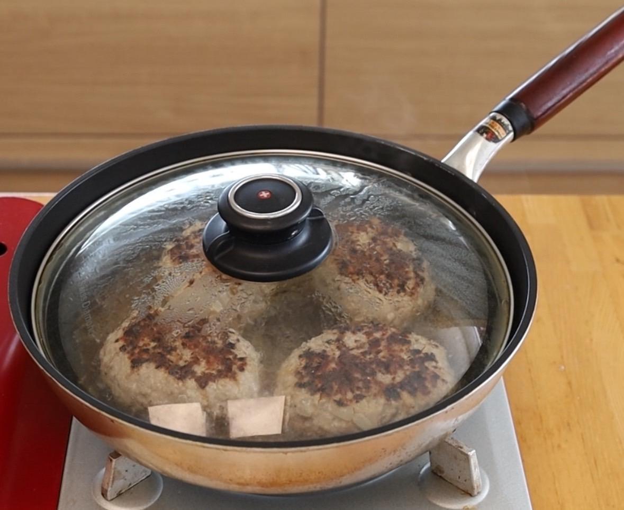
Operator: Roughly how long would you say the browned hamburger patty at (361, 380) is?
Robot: Roughly 0.085 m
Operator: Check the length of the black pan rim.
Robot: Roughly 0.285 m
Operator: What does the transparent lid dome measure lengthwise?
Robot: Roughly 0.243 m
